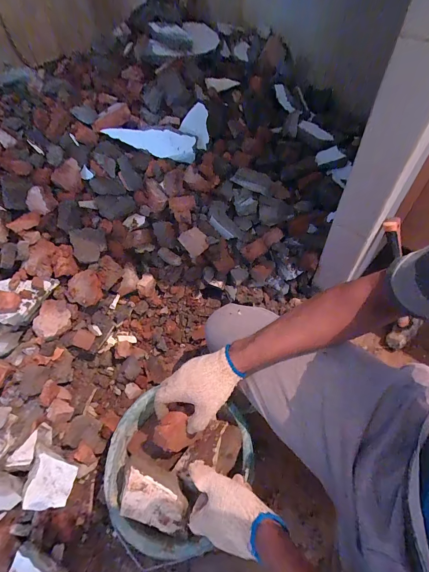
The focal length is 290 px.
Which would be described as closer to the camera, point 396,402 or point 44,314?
point 396,402

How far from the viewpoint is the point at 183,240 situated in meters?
0.75

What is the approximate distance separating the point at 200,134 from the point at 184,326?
1.760ft

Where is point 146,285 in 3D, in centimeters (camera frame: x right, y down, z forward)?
(-18.1, -0.1, 76.2)

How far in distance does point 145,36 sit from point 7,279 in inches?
27.93

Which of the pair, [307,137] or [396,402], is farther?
[307,137]

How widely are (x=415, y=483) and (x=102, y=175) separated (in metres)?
0.83

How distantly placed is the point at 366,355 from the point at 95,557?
0.64m

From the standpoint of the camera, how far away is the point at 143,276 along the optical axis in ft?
2.56

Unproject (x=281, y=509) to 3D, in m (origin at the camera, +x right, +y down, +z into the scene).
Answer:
(0.139, 0.465, 0.597)

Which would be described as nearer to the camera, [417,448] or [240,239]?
[417,448]

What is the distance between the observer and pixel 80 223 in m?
0.71

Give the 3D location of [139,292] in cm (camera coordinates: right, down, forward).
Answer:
(-20.1, 1.6, 77.2)

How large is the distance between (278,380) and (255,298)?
0.34 meters

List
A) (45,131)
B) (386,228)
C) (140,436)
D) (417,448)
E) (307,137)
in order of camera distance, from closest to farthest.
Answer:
(417,448)
(140,436)
(386,228)
(45,131)
(307,137)

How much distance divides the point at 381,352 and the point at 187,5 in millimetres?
1093

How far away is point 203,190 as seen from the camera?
791 mm

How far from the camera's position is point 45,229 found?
66.7cm

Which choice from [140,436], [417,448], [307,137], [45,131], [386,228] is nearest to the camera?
[417,448]

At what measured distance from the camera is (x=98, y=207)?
0.73 metres

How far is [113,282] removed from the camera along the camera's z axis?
0.73 metres

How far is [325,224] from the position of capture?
762mm

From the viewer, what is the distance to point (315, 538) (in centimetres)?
56.6
